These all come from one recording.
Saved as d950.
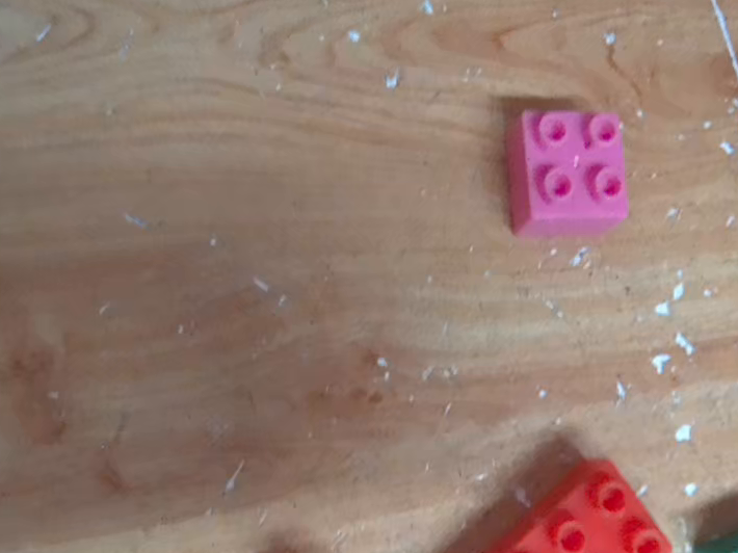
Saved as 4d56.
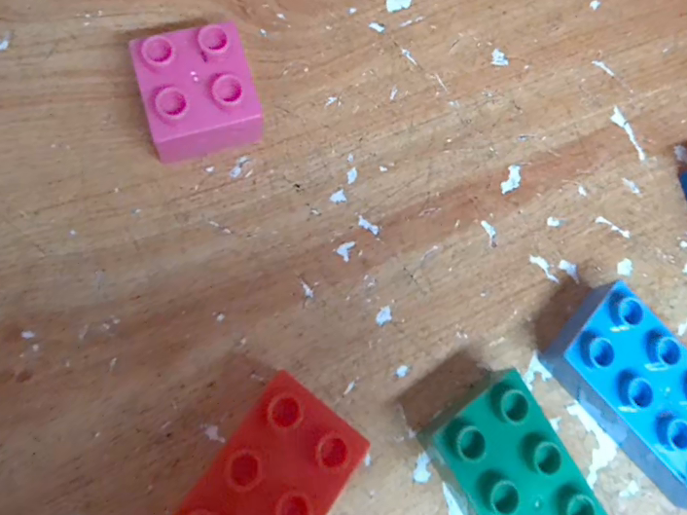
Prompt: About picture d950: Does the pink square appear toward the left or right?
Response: Right.

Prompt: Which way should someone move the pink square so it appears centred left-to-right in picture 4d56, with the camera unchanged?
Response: Right.

